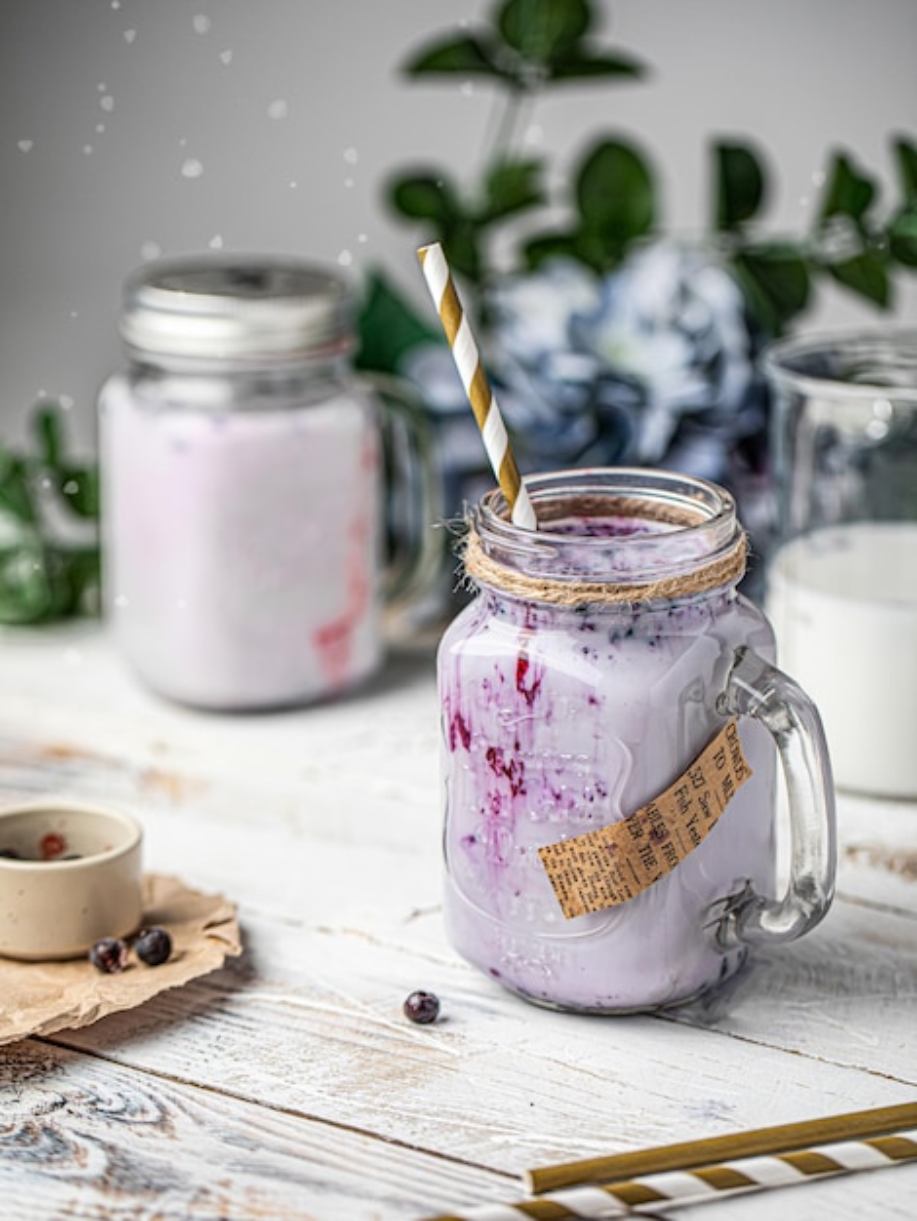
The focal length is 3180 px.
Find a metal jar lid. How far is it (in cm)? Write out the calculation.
Pixel: (237, 309)
Edge pixels: (123, 307), (350, 313)
Size in the image = √((350 - 123)² + (313 - 307)²) = 227 px
Actual size ≈ 7.0 cm
Depth = focal length · actual size / size in the image = 3180 · 7.0 / 227 = 98.1 cm
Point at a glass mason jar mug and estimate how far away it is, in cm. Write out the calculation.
Pixel: (623, 749)
Edge pixels: (603, 469), (642, 1007)
Size in the image = √((642 - 603)² + (1007 - 469)²) = 539 px
Actual size ≈ 13.4 cm
Depth = focal length · actual size / size in the image = 3180 · 13.4 / 539 = 79.1 cm
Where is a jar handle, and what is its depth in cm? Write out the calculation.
Pixel: (802, 804)
Edge pixels: (775, 668), (791, 941)
Size in the image = √((791 - 775)² + (941 - 668)²) = 273 px
Actual size ≈ 6.8 cm
Depth = focal length · actual size / size in the image = 3180 · 6.8 / 273 = 79.2 cm
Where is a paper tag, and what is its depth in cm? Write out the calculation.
Pixel: (648, 833)
Edge pixels: (560, 902), (744, 759)
Size in the image = √((744 - 560)² + (902 - 759)²) = 233 px
Actual size ≈ 5.7 cm
Depth = focal length · actual size / size in the image = 3180 · 5.7 / 233 = 77.8 cm
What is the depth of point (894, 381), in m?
0.968
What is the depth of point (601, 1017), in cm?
82.1
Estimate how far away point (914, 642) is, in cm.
93.0
